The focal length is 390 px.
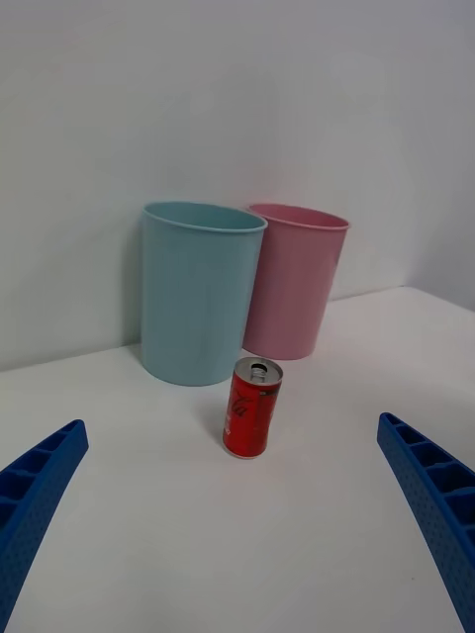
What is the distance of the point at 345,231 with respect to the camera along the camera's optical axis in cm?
57.3

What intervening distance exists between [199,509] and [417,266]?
92.9 centimetres

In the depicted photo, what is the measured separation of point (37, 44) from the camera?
15.88 inches

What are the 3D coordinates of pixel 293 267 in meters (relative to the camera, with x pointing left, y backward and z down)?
(-0.083, -0.566, -0.074)

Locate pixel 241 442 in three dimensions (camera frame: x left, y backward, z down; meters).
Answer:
(-0.006, -0.418, 0.134)

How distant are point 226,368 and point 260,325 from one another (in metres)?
0.10

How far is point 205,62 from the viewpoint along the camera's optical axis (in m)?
0.51

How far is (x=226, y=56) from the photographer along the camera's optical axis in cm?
52.2

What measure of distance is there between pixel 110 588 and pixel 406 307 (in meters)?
0.84

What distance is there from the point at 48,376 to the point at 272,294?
333 mm

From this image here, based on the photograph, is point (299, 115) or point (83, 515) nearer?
point (83, 515)

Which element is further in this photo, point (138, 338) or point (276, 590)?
point (138, 338)

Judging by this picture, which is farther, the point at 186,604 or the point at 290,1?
the point at 290,1

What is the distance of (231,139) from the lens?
1.892ft

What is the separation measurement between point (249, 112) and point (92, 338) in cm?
41.2

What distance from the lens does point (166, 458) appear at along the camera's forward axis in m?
0.41

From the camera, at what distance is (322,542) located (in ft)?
1.11

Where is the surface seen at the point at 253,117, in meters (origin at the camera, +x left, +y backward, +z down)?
(-0.027, -0.583, -0.304)

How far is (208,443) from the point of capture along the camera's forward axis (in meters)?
0.44

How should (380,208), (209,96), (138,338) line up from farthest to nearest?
(380,208), (138,338), (209,96)

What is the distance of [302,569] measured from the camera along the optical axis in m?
0.31

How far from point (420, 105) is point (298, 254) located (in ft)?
1.62

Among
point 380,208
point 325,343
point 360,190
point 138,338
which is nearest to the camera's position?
point 138,338
